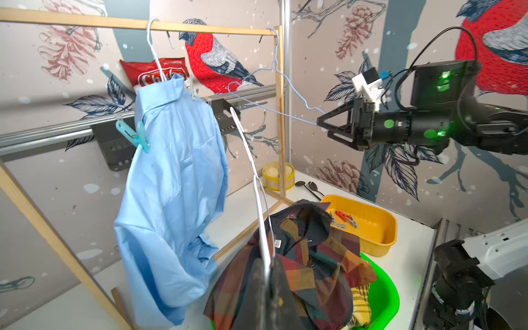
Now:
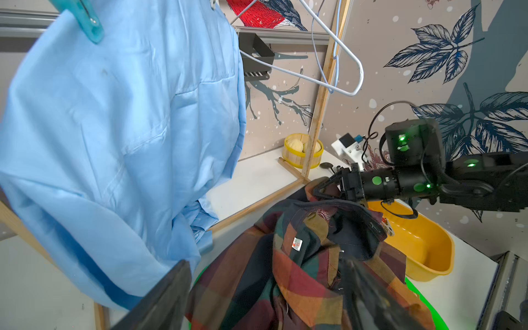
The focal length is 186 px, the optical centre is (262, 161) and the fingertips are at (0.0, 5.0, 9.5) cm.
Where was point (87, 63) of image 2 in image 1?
[146, 164]
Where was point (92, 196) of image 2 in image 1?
[155, 231]
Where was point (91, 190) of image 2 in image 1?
[154, 227]
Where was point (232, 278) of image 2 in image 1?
[237, 279]
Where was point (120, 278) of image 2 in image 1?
[165, 285]
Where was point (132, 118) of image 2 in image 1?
[163, 184]
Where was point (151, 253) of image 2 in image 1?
[181, 266]
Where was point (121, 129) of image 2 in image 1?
[160, 192]
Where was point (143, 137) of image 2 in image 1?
[170, 194]
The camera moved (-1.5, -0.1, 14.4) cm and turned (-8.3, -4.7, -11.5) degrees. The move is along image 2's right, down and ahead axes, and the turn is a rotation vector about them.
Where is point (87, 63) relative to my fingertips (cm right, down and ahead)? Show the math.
Same point in image 1: (146, 164)
Lens distortion: small
Corrected for the turn = (146, 164) rotated by (8.3, 4.7, 11.5) degrees = (169, 116)
Shift in x = 169 - 87 = 82 px
Pixels from centre = 169 - 262 = -93 px
Depth = (focal length · move right - pixels from centre · move ahead) / shift = (186 · (-1.5) - (-93) · 14.4) / 82 = (-279 - (-1339.2)) / 82 = 1060.2 / 82 = 12.9 cm
Right of the camera ≈ -12.2 cm
Down from the camera ≈ -6.4 cm
From the fingertips = (right, down, depth) - fingertips = (-12.2, -6.4, 12.9) - (0.0, 5.0, 9.5) = (-12.2, -11.4, 3.4) cm
Between the fingers? no
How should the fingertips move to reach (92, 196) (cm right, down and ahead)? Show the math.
Same point in image 1: (155, 231)
Lens distortion: small
Corrected for the turn = (155, 231) rotated by (8.3, 4.7, 11.5) degrees = (169, 180)
Shift in x = 169 - 92 = 77 px
Pixels from centre = 169 - 262 = -93 px
Depth = (focal length · move right - pixels from centre · move ahead) / shift = (186 · (-1.5) - (-93) · 14.4) / 77 = (-279 - (-1339.2)) / 77 = 1060.2 / 77 = 13.8 cm
Right of the camera = (x - centre x) · depth / focal length = (92 - 262) · 13.8 / 186 = -12.6 cm
Down from the camera = (y - centre y) · depth / focal length = (196 - 161) · 13.8 / 186 = 2.6 cm
From the fingertips = (right, down, depth) - fingertips = (-12.6, 2.6, 13.8) - (0.0, 5.0, 9.5) = (-12.6, -2.4, 4.3) cm
Between the fingers? no
